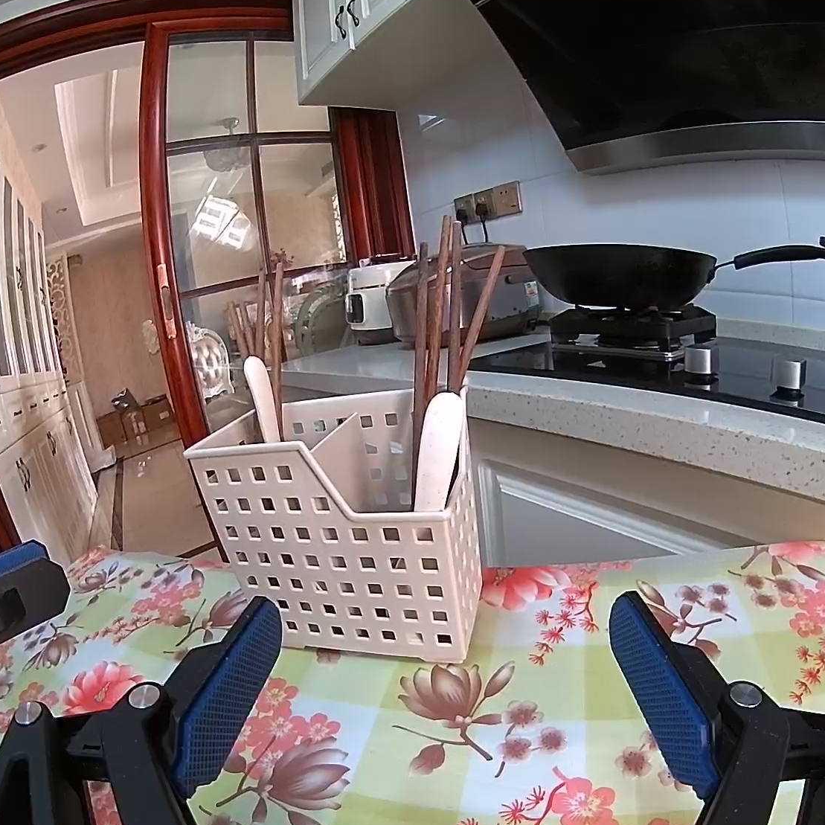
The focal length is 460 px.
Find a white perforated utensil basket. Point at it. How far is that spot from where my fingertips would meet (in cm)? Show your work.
Where the fingertips would meet: at (451, 607), depth ≈ 12.9 cm
White perforated utensil basket: at (318, 531), depth ≈ 23.0 cm
Forward = object depth - fingertip depth = 23.0 - 12.9 = 10.1 cm
Right of the fingertips ≈ -6.8 cm
Down from the fingertips ≈ -1.1 cm
Straight-line distance = √(forward² + right² + down²) = √(10.1² + (-6.8)² + (-1.1)²) = 12.2 cm
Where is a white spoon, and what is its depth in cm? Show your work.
Pixel: (445, 411)
Edge pixels: (426, 511), (449, 392)
Size in pixels = √((449 - 426)² + (511 - 392)²) = 121 px
Physical size ≈ 5.6 cm
Distance from the camera = focal length × physical size / size in pixels = 460 × 5.6 / 121 = 21.3 cm
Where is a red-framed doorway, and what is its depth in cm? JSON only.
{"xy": [376, 213], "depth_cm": 136.6}
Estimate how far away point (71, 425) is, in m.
2.508
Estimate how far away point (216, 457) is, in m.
0.224
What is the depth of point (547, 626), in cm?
27.9
